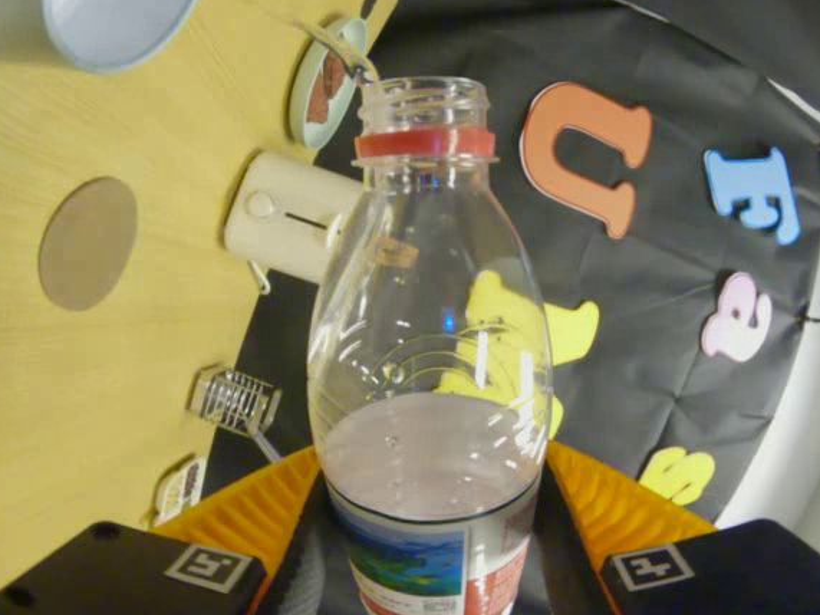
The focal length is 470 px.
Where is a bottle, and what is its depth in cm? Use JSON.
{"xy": [428, 368], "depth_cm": 9.3}
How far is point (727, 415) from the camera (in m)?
1.064
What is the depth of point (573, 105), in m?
0.944
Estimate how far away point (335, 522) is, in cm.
11.0
